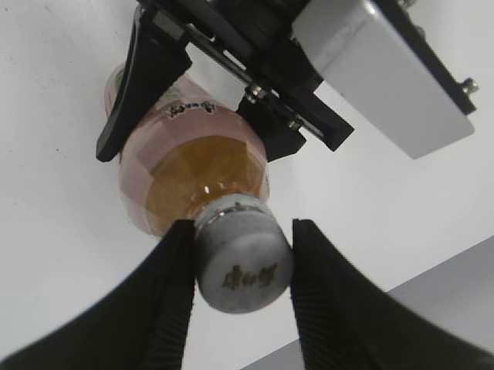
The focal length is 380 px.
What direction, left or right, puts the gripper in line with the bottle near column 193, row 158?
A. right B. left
B
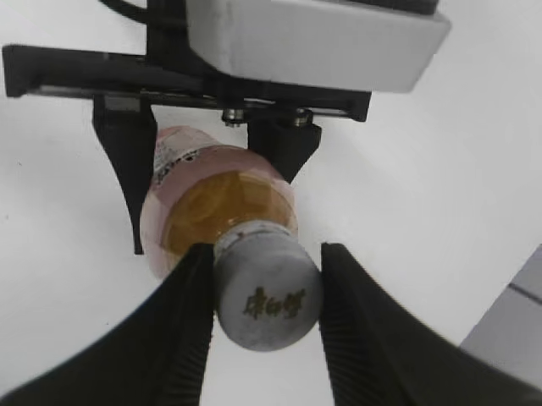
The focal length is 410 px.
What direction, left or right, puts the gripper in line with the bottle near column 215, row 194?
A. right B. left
B
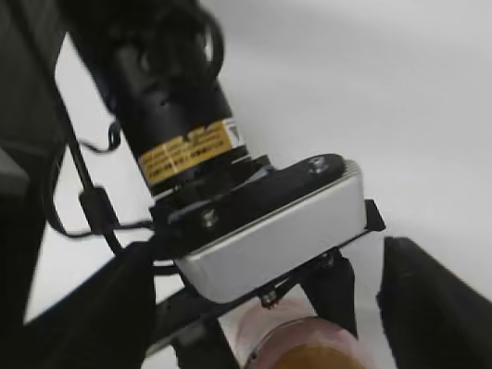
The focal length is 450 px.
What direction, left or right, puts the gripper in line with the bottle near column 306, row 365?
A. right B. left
A
